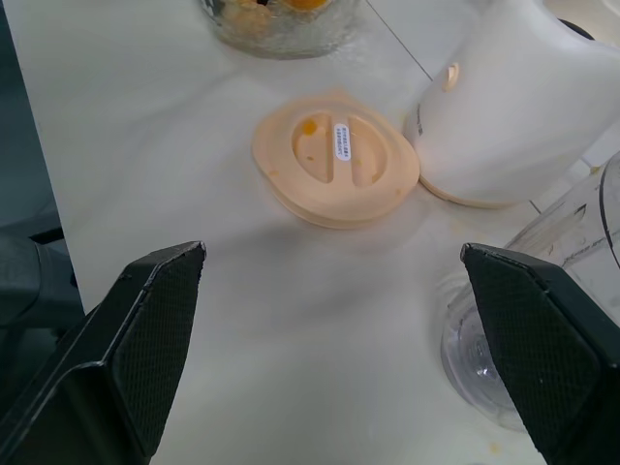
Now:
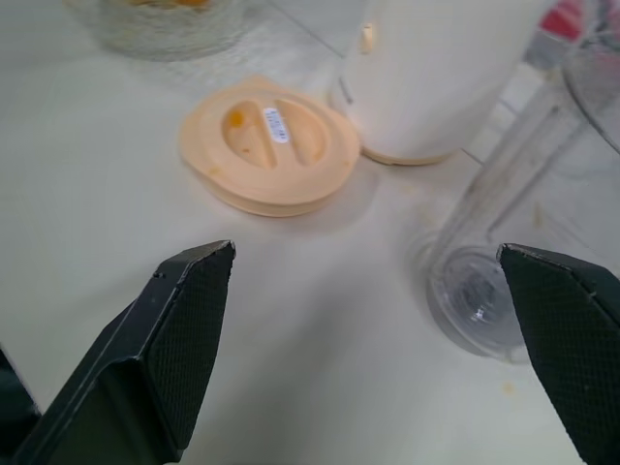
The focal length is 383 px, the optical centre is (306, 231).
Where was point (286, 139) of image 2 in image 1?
[348, 157]
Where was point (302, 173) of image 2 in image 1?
[353, 193]
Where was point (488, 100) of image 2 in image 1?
[562, 161]
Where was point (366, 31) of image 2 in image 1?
[451, 70]
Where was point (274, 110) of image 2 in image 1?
[345, 127]
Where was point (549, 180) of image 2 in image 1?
hidden
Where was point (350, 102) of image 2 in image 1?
[420, 132]
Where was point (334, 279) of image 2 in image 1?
[356, 296]
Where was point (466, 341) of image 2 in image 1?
[464, 390]
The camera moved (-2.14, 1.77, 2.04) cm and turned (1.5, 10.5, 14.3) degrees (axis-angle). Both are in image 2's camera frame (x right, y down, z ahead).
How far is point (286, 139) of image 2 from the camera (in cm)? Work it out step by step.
In image 1: (348, 157)
Lens distortion: small
Without the rotation = (348, 157) rotated by (-1.5, -10.5, -14.3) degrees = (260, 168)
Disparity in y = 168 - 139 = 29 px
Pixels from centre = 168 - 231 = -63 px
Depth = (focal length * move down - pixels from centre * move ahead) / disparity = (383 * 1.77 - (-63) * 2.04) / 29 = (677.91 - (-128.52)) / 29 = 806.43 / 29 = 27.8 cm
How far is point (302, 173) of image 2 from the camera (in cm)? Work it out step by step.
In image 1: (353, 193)
Lens distortion: small
Without the rotation = (353, 193) rotated by (-1.5, -10.5, -14.3) degrees = (274, 201)
Disparity in x = 274 - 302 = -28 px
Pixels from centre = 274 - 306 = -32 px
Depth = (focal length * move right - pixels from centre * move ahead) / disparity = (383 * (-2.14) - (-32) * 2.04) / (-28) = (-819.62 - (-65.28)) / (-28) = -754.34 / (-28) = 26.9 cm
